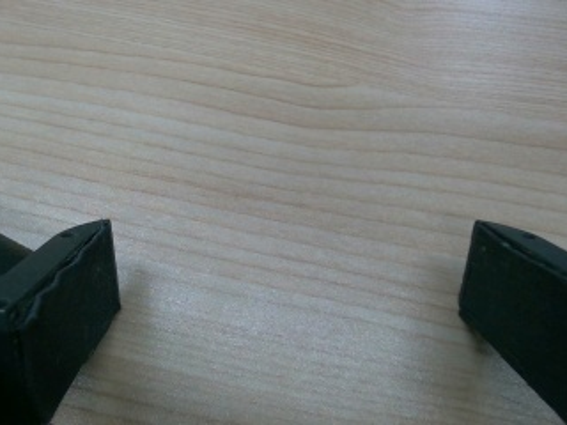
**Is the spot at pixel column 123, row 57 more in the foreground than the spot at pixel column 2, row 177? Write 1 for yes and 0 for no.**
0

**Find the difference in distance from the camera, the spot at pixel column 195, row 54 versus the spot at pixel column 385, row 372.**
0.046 meters

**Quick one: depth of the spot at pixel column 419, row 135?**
0.125 meters

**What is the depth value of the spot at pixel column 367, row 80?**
0.135 meters

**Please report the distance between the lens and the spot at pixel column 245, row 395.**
0.087 meters

